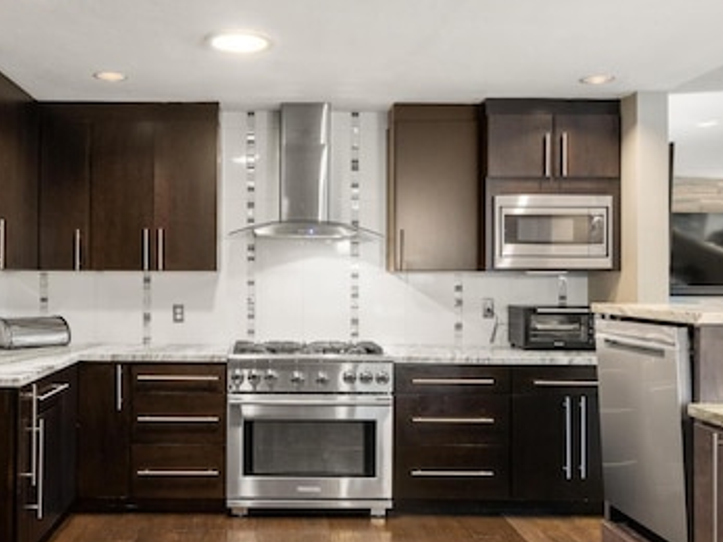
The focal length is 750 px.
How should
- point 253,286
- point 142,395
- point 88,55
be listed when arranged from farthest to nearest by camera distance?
point 253,286 > point 142,395 > point 88,55

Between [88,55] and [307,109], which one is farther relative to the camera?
[307,109]

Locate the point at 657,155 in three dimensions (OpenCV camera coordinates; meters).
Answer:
(1.57, -0.62, 4.37)

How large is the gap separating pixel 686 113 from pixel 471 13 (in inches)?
108

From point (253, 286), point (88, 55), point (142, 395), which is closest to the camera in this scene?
point (88, 55)

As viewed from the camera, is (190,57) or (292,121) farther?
(292,121)

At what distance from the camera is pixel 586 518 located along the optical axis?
14.0ft

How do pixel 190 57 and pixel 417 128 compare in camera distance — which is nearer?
pixel 190 57

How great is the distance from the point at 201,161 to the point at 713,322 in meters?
2.82

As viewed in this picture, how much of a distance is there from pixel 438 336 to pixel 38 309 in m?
2.50

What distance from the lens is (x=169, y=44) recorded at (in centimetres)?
326

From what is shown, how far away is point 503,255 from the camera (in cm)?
444

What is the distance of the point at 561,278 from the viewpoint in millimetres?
4866

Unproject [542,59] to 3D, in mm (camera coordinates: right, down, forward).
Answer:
(818, -976, 3668)

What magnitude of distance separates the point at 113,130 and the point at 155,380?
149 centimetres

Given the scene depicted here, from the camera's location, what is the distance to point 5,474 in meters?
2.82

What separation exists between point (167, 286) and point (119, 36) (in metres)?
1.86

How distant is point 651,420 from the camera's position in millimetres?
2751

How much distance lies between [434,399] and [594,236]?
1.31 m

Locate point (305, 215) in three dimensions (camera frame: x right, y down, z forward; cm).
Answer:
(-35, -33, 448)

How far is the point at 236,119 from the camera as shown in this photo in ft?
15.1

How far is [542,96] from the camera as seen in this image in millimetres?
4436

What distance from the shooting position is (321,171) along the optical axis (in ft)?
14.7
